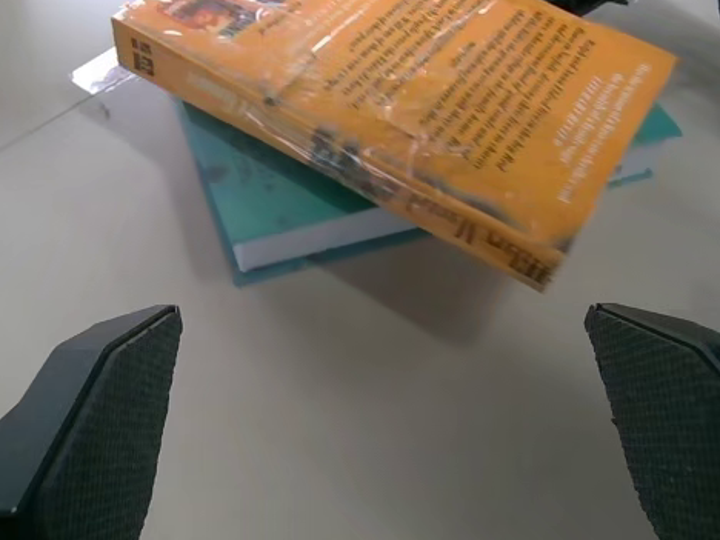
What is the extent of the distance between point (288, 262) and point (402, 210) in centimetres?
5.9

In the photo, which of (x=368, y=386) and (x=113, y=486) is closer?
(x=113, y=486)

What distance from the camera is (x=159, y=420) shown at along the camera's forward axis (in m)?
0.091

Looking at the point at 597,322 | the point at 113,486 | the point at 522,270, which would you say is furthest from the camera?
the point at 522,270

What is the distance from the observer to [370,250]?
0.262 meters

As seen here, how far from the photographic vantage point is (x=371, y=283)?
252mm

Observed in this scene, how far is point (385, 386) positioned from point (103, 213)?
146 mm

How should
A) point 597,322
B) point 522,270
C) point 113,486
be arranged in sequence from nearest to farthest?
point 113,486 → point 597,322 → point 522,270

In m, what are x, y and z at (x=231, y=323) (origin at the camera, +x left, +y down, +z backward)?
(0.051, 0.021, -0.237)

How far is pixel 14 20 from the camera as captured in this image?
0.355m

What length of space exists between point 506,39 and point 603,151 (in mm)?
71

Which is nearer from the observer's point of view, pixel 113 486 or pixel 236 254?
pixel 113 486

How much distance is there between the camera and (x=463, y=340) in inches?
9.51

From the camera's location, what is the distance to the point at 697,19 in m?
0.396

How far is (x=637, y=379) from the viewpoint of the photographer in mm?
90

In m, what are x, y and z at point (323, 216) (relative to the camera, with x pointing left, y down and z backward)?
(0.015, -0.022, -0.251)

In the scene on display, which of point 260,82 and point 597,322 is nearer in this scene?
point 597,322

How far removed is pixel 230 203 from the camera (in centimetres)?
25.1

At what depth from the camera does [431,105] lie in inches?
9.35

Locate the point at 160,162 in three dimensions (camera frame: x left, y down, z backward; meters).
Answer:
(0.095, -0.051, -0.284)

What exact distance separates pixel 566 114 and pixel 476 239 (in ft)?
0.232

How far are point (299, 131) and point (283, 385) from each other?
0.319ft
